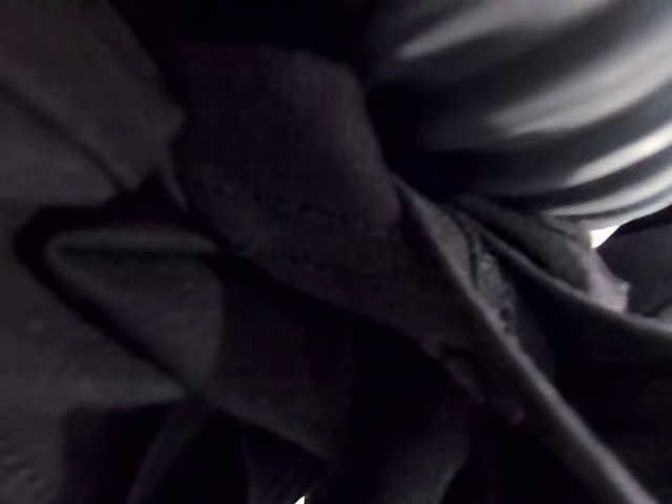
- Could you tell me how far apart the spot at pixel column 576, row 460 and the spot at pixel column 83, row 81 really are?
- 4 in
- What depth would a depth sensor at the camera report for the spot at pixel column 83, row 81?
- 2 in
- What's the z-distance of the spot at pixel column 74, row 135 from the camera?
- 2 in
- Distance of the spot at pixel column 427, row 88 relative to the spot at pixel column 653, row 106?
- 2 in
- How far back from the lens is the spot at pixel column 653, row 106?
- 3 in
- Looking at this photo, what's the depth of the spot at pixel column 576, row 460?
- 2 in
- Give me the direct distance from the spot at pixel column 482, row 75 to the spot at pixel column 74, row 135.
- 3 in
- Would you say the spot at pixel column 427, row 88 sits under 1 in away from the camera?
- No
